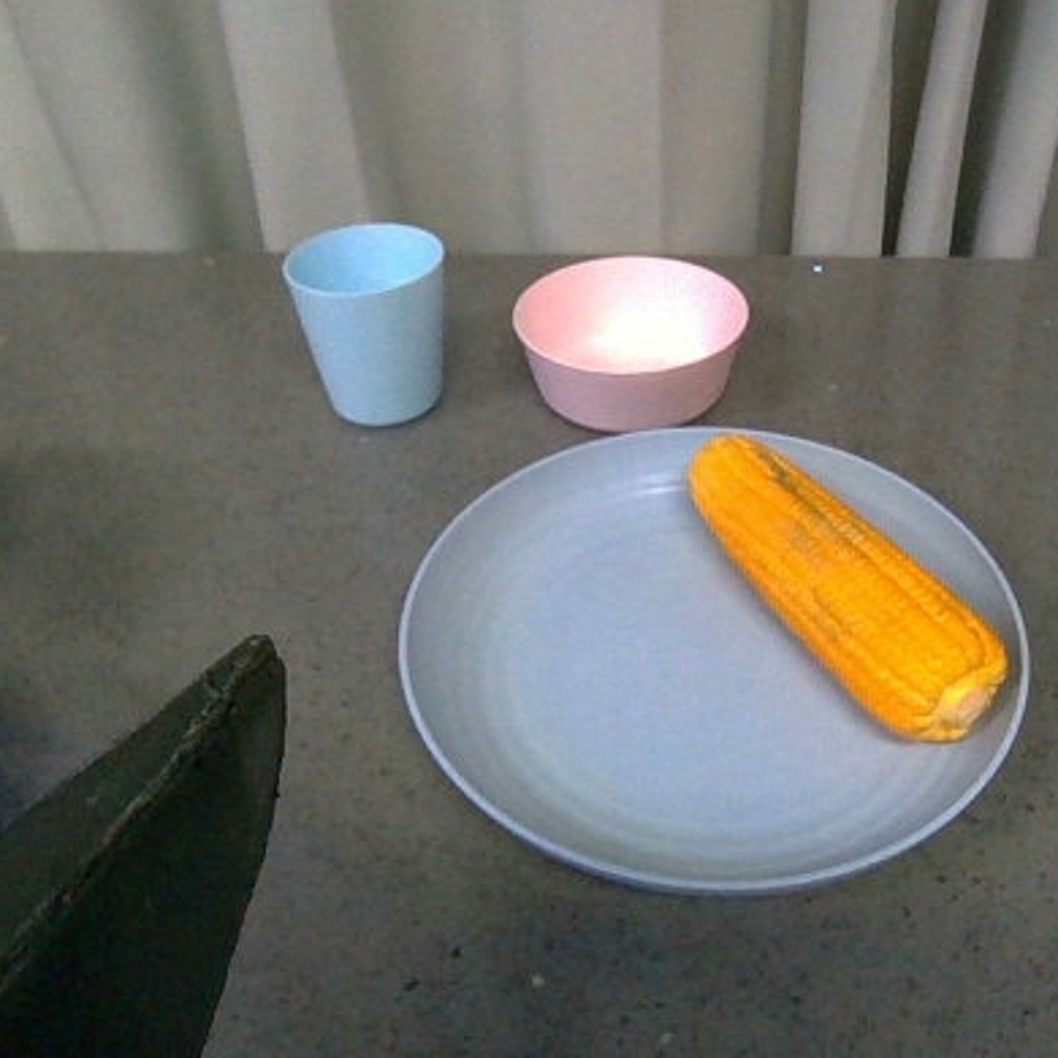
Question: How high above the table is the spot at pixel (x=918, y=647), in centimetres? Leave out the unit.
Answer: 4.6

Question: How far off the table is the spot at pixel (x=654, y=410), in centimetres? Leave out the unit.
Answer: 2.0

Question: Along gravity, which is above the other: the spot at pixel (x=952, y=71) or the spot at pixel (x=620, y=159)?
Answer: spot at pixel (x=952, y=71)

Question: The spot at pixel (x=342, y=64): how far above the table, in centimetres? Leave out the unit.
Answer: 13.2

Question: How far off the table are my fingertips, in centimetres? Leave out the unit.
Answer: 23.3

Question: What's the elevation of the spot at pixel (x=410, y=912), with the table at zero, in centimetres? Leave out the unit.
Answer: 0.0

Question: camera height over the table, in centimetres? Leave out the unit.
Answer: 30.7

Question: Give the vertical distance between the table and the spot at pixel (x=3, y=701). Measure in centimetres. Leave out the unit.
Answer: 0.0

